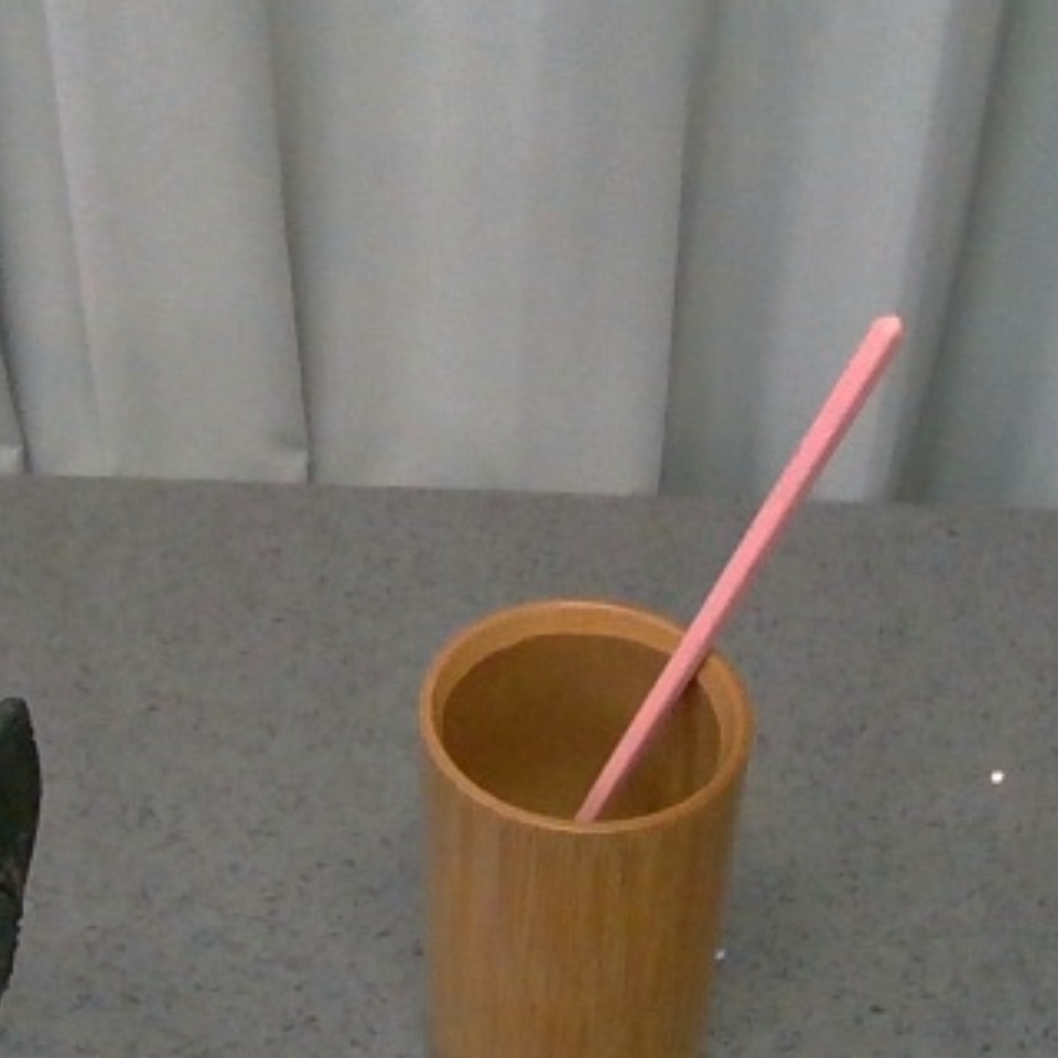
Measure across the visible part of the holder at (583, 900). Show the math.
Actual size ≈ 7.2 cm
Edge pixels: (428, 879), (722, 879)
Size in pixels = 722 − 428 = 294 px
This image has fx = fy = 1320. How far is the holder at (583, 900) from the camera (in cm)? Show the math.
Depth = focal length × actual size ÷ size in pixels = 1320 × 7.2 ÷ 294 = 32.3 cm
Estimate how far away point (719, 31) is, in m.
0.558
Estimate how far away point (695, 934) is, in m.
0.322
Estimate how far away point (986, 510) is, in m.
0.623
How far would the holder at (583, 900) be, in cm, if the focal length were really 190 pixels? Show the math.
Depth = focal length × actual size ÷ size in pixels = 190 × 7.2 ÷ 294 = 4.7 cm
